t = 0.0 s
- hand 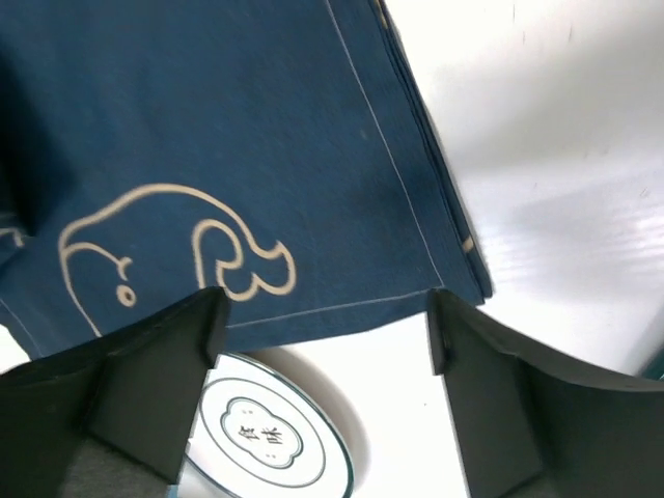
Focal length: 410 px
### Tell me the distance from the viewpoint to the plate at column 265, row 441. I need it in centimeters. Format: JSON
{"result_cm": 33.5}

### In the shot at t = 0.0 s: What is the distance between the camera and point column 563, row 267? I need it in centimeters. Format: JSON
{"result_cm": 19.0}

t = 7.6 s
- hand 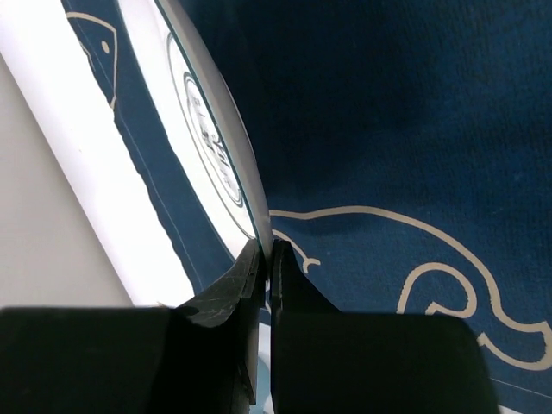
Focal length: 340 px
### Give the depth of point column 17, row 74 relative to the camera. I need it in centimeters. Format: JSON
{"result_cm": 55.7}

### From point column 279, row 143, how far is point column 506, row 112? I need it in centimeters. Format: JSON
{"result_cm": 12.8}

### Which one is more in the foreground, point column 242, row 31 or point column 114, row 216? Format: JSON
{"result": "point column 242, row 31"}

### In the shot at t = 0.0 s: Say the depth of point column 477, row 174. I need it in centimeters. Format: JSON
{"result_cm": 18.7}

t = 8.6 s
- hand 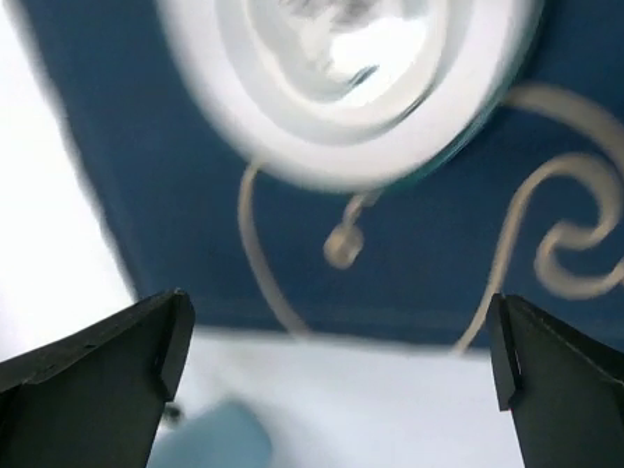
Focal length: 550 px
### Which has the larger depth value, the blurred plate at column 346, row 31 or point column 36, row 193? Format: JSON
{"result": "point column 36, row 193"}

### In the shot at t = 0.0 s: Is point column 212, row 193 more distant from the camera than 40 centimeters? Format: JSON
{"result": false}

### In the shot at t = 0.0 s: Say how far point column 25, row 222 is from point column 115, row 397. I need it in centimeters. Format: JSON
{"result_cm": 32.5}

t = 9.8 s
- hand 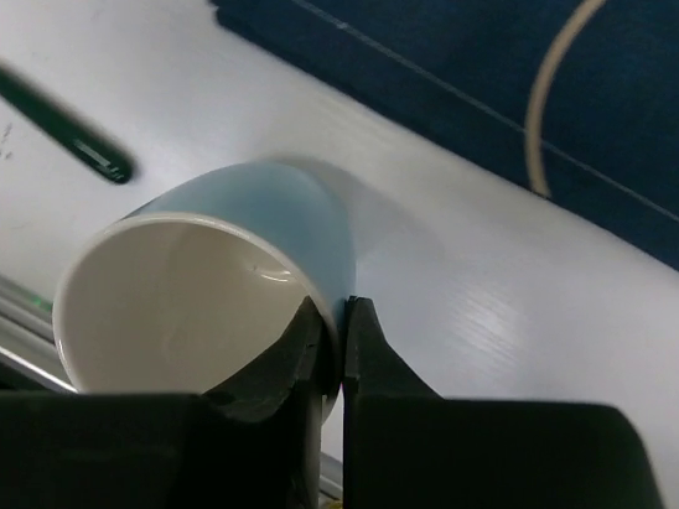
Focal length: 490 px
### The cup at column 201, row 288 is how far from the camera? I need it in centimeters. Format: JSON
{"result_cm": 19.1}

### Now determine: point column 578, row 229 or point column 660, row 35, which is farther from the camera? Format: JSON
{"result": "point column 578, row 229"}

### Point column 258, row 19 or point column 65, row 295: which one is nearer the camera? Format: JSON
{"result": "point column 65, row 295"}

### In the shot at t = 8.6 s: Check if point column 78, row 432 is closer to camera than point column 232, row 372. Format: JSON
{"result": true}

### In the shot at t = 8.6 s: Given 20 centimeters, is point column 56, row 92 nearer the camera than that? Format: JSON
{"result": false}

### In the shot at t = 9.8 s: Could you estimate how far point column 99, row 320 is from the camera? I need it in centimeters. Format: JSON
{"result_cm": 15.1}

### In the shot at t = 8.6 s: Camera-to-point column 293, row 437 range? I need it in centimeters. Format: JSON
{"result_cm": 37.6}

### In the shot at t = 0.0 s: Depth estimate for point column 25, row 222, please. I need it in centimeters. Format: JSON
{"result_cm": 32.7}

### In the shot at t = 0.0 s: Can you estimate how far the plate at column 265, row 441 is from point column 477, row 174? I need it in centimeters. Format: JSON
{"result_cm": 27.5}

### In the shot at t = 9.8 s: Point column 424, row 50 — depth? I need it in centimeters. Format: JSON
{"result_cm": 18.7}

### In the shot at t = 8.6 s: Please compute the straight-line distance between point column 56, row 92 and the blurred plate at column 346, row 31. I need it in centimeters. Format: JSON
{"result_cm": 23.4}

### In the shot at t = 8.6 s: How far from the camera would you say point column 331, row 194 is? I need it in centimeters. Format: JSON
{"result_cm": 27.5}

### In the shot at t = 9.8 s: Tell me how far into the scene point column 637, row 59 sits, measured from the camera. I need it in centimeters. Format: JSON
{"result_cm": 17.2}

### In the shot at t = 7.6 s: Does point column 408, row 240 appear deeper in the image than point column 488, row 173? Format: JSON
{"result": true}

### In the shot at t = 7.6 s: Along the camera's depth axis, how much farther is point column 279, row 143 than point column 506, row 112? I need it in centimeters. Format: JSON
{"result_cm": 8.9}

